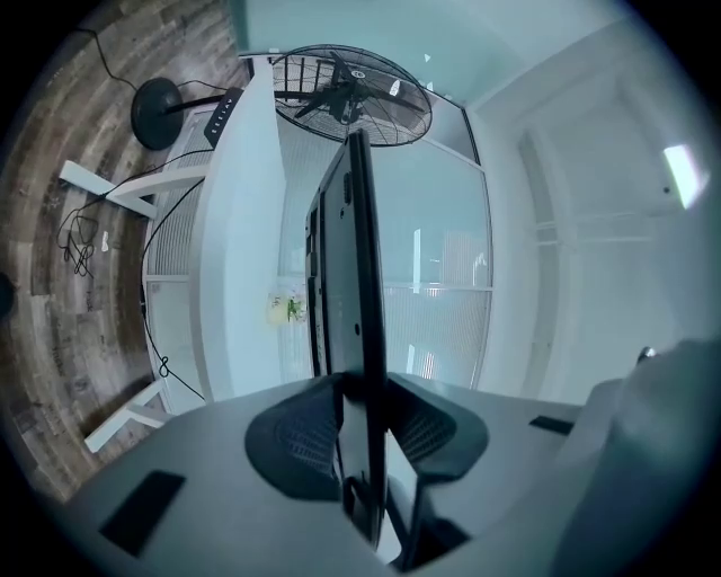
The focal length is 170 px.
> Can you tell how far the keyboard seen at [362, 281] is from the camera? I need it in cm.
8.9 cm.
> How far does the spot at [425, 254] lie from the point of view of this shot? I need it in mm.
956 mm.
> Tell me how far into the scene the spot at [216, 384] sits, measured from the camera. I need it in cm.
17.5 cm.
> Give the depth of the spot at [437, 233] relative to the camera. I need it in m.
0.974 m.
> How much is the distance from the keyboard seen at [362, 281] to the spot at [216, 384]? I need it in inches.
10.2 in.
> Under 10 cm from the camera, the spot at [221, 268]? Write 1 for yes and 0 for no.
0
